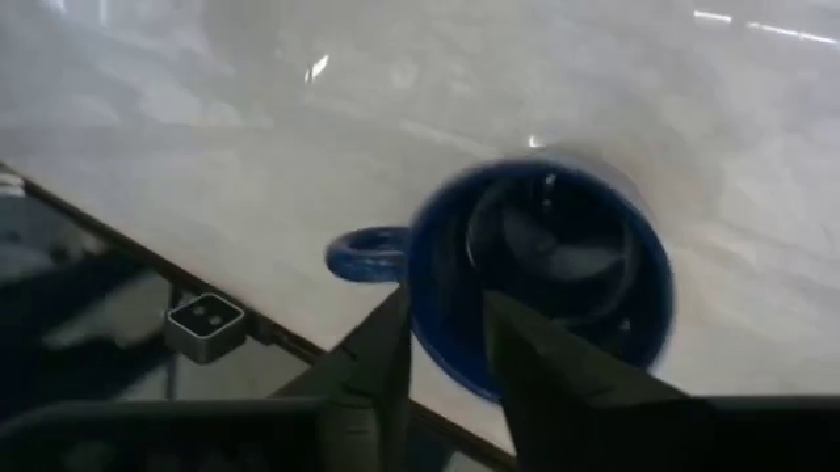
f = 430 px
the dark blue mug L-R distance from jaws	Right 4.9 centimetres.
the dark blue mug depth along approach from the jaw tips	11.6 centimetres.
